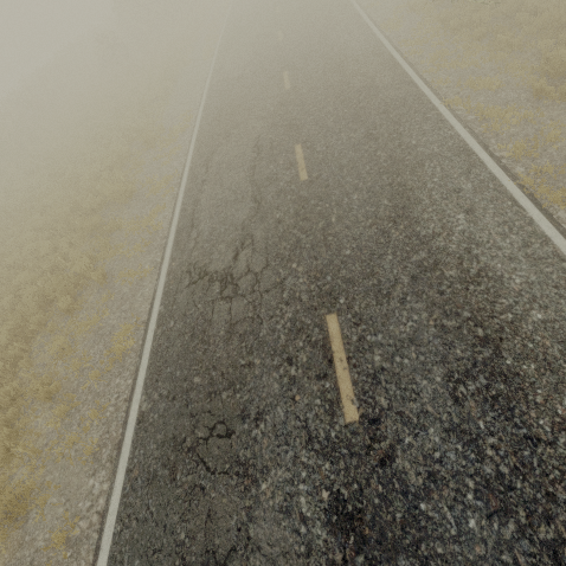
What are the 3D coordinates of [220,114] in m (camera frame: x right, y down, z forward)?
(-2.34, -6.31, 13.72)

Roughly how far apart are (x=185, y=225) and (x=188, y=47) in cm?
1757

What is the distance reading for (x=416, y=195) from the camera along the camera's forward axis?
7580 mm

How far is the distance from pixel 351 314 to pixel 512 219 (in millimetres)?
3186

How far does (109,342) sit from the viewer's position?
8000mm

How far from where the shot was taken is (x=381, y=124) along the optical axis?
31.7 ft

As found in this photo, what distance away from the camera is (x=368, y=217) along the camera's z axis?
756cm

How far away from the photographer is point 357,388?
5403 mm

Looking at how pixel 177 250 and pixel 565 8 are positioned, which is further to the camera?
pixel 565 8

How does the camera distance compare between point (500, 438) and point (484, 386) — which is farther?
point (484, 386)

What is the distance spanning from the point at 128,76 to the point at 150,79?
2867 millimetres

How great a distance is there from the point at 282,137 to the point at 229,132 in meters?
2.55

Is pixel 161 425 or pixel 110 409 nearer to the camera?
pixel 161 425

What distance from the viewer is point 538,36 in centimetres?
1012

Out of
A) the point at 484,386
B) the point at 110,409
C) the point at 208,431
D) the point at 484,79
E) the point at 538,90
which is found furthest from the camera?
the point at 484,79

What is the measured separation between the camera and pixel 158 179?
1240cm

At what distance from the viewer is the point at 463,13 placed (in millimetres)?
12273

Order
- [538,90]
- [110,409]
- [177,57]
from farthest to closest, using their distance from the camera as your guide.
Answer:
[177,57] → [538,90] → [110,409]

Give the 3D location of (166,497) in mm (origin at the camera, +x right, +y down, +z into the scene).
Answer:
(-1632, 2968, 5310)

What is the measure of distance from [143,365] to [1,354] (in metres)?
4.54

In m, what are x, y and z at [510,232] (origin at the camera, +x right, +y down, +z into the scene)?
(3.70, -0.84, 6.40)

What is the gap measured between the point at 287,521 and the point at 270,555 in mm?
383

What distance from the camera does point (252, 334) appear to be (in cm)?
659
